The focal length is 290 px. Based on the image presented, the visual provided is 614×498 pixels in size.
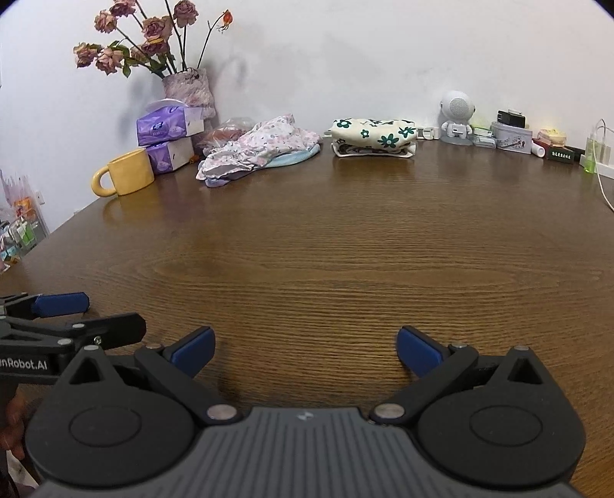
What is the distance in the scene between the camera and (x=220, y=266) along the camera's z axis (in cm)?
24.8

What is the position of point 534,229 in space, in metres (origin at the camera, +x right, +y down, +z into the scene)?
(0.252, -0.035, 0.245)

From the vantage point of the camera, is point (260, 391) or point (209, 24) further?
point (209, 24)

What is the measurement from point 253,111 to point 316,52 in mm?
240

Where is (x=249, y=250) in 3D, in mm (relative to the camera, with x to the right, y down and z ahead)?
(-53, -10, 265)

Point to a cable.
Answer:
[603, 194]

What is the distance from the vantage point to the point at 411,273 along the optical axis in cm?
21.3

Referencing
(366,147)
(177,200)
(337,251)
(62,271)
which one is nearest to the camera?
(337,251)

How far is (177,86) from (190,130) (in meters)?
0.164

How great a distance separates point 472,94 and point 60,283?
0.904 metres

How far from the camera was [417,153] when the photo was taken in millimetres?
506

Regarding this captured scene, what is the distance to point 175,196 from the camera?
0.434m

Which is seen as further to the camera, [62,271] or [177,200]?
[177,200]

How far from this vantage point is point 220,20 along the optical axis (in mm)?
474

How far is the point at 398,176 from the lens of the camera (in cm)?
40.0

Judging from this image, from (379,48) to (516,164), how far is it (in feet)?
1.384

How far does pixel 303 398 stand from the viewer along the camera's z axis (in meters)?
0.138

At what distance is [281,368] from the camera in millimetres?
156
